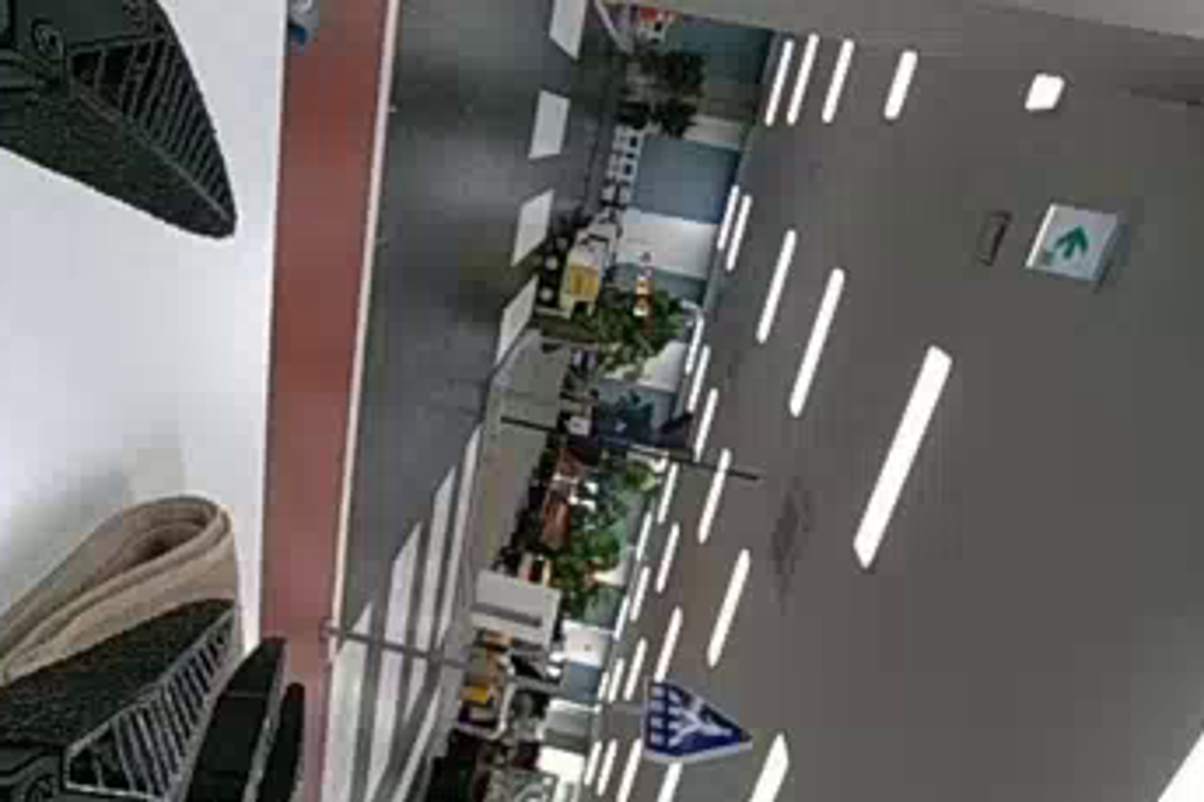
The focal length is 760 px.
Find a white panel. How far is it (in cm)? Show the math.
Position in the image: (1051, 257)
Edge pixels: (1041, 233), (1112, 251)
Apparent size = √((1112 − 1041)² + (251 − 233)²) = 73 px
Actual size ≈ 24.6 cm
Depth = focal length × actual size ÷ apparent size = 760 × 24.6 ÷ 73 = 256.1 cm
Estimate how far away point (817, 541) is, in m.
5.292
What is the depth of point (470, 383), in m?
6.115
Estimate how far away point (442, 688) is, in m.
8.053
